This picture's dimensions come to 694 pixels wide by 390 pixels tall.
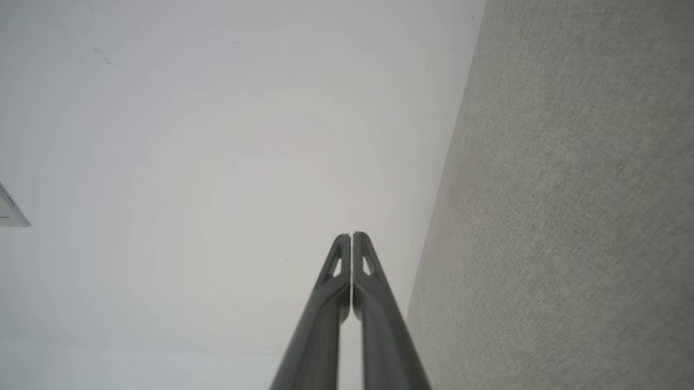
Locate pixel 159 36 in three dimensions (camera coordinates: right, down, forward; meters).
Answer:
(-0.324, -0.279, 0.454)

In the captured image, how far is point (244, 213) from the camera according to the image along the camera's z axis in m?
0.608

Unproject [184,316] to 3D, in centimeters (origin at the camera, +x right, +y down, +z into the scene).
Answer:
(-44.9, 33.8, 74.0)

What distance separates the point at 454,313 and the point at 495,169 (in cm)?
18.9

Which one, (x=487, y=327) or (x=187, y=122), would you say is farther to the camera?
(x=187, y=122)

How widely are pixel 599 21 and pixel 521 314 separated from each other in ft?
0.663

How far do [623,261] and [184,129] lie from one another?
2.065 feet

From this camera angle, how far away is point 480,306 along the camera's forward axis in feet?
0.868

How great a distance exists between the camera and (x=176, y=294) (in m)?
0.703

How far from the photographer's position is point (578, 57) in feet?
0.527

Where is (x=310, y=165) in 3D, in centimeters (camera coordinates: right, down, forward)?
(-7.4, -6.3, 56.4)

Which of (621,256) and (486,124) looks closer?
(621,256)

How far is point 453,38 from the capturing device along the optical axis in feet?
1.577

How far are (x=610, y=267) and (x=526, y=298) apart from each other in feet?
0.246

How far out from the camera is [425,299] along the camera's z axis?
0.468 m

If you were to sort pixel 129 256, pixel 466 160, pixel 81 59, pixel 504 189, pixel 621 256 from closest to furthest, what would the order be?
pixel 621 256 → pixel 504 189 → pixel 466 160 → pixel 81 59 → pixel 129 256

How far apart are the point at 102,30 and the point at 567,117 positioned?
2.203 feet

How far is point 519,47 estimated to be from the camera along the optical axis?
0.225 meters

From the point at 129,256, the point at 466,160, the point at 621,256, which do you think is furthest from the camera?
the point at 129,256

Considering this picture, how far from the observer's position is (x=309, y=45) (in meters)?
0.477

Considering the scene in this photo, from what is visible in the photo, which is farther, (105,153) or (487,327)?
(105,153)

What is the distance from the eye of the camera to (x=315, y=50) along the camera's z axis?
18.96 inches

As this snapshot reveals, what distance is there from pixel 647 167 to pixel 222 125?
1.886 ft
